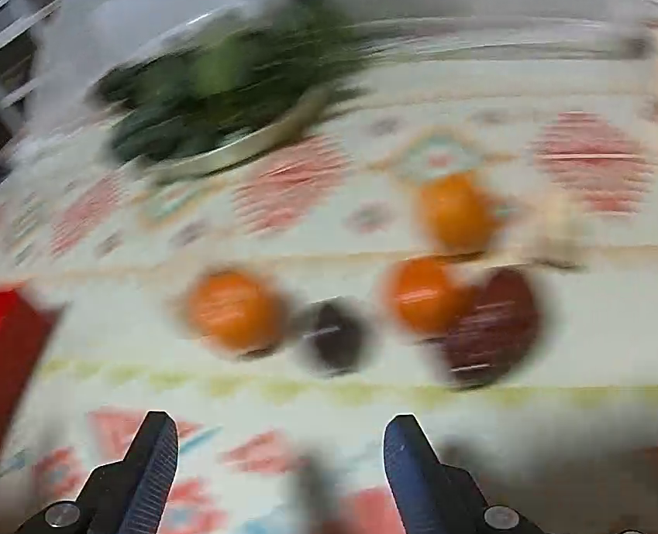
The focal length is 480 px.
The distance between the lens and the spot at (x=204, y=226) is 286 millimetres.
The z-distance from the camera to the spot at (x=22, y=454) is 204 millimetres.
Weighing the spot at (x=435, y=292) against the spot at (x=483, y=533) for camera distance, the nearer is the spot at (x=483, y=533).
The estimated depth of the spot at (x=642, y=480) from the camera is 126 millimetres.
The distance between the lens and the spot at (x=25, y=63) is 1233 millimetres.
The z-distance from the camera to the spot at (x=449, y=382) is 175 millimetres.
